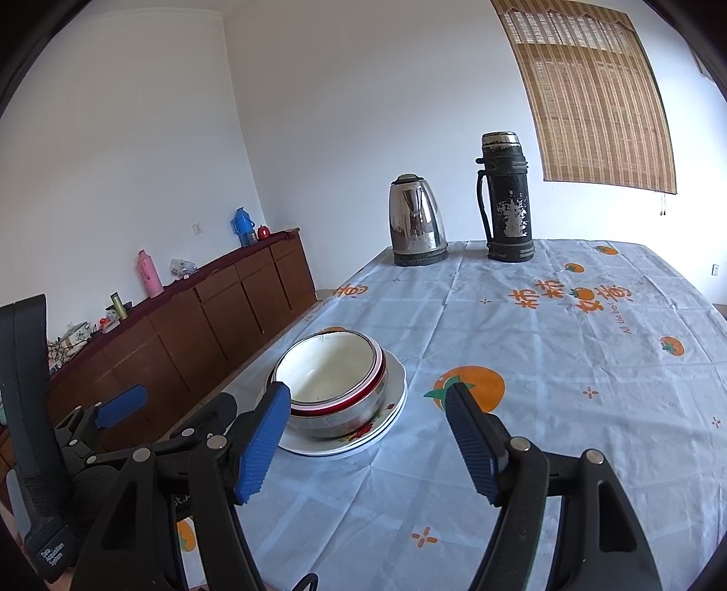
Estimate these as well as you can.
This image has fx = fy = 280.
Operator: What's the camera depth reading for point column 240, row 109? I need it in cm.
Robot: Around 214.2 cm.
Operator: What's the depth to the bowls at column 336, row 378? I need it in cm.
Robot: Around 31.4 cm.
Operator: Determine the additional camera distance of point column 185, row 205 over point column 370, row 293. I need it in cm.
Robot: Around 128.0 cm.
Operator: What's the depth to point column 164, row 352? I need it in cm.
Robot: Around 148.8 cm.
Operator: What's the straight distance from the bowls at column 336, row 378 over to point column 458, row 338? I need it in cm.
Robot: Around 20.2 cm.
Operator: Is point column 458, row 338 or point column 336, row 179 the nearer one?
Robot: Point column 458, row 338.
Operator: How far do you reckon point column 458, row 292 is from point column 370, row 293? I need it in cm.
Robot: Around 19.8 cm.
